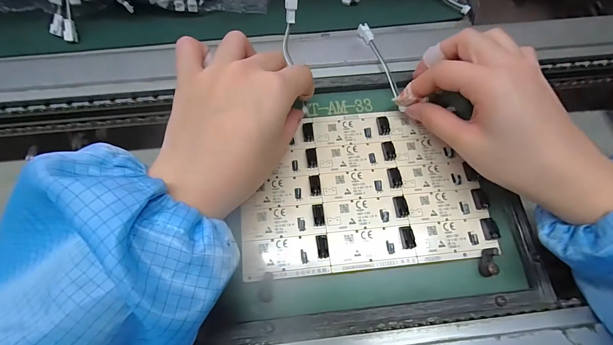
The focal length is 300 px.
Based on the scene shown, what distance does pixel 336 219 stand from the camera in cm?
23.8

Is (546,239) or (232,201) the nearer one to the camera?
(232,201)

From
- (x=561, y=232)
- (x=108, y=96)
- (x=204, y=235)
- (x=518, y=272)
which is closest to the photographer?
(x=204, y=235)

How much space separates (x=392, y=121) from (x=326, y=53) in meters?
0.09

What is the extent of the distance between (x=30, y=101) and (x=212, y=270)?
26.5 centimetres

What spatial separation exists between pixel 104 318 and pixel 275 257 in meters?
0.11

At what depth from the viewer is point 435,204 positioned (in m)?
0.24

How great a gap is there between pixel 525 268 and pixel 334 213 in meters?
0.15

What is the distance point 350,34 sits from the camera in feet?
0.98

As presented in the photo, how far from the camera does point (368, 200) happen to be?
0.24m

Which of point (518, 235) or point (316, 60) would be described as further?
point (316, 60)

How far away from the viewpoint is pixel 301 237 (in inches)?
9.19

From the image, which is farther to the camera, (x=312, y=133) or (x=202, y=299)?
(x=312, y=133)

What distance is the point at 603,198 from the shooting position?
177 millimetres

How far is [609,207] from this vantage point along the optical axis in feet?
0.57

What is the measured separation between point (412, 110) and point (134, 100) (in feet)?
0.81

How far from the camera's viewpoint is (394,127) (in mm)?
268

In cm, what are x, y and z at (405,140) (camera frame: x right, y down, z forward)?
(8.6, -2.8, 26.3)

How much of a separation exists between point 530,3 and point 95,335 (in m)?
0.63

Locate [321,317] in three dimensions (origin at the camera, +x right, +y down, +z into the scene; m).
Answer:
(0.010, 0.098, 0.204)

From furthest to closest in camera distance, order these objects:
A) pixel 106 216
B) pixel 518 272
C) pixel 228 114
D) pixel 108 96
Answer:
1. pixel 108 96
2. pixel 518 272
3. pixel 228 114
4. pixel 106 216

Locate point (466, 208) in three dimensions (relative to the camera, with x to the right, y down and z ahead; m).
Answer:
(0.127, 0.028, 0.241)

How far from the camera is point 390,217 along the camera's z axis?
23.9 centimetres
